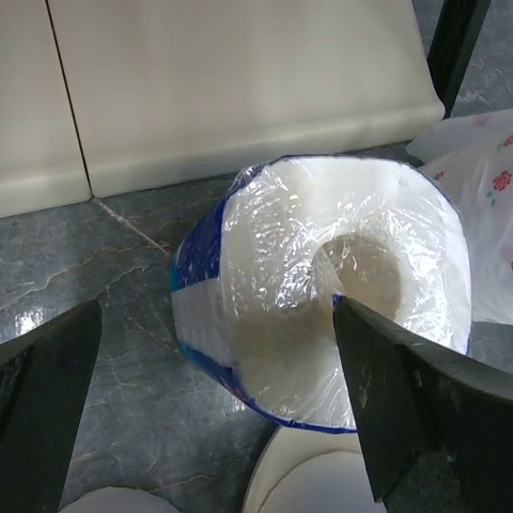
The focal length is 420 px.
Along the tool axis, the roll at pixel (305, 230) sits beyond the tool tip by 2.1 cm.
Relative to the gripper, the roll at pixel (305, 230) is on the right.
